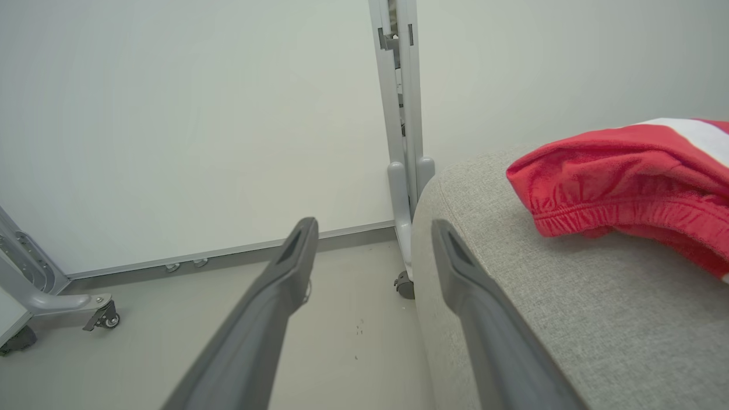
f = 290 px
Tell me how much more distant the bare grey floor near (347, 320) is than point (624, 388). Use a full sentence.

The camera's distance to the bare grey floor near (347, 320) is greater than its distance to point (624, 388) by 45.6 cm.

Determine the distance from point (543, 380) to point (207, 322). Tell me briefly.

distance from point (543, 380) to point (207, 322) is roughly 74.5 cm

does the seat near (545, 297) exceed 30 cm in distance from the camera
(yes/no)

No

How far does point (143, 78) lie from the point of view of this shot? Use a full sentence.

Seen from the camera, point (143, 78) lies at a depth of 52.7 cm.

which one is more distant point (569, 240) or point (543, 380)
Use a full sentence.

When point (569, 240) and point (543, 380) are compared by camera distance, the farther is point (569, 240).

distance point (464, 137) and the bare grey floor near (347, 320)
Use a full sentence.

The estimated distance from the bare grey floor near (347, 320) to point (464, 137) is 46.5 cm.

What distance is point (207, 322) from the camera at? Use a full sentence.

The estimated depth of point (207, 322) from the camera is 64.2 cm.

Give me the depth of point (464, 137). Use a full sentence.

From where the picture was taken, point (464, 137) is about 62.8 cm away.

